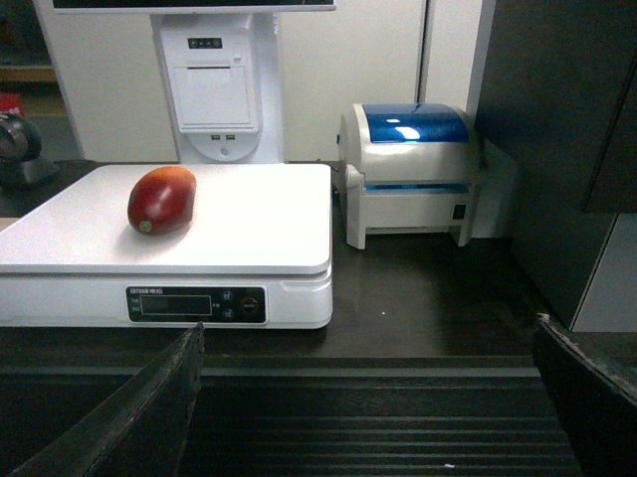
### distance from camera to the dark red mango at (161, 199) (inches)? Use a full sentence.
The range from the camera to the dark red mango at (161, 199) is 15.1 inches.

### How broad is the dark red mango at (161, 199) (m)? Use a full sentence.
The dark red mango at (161, 199) measures 0.062 metres across.

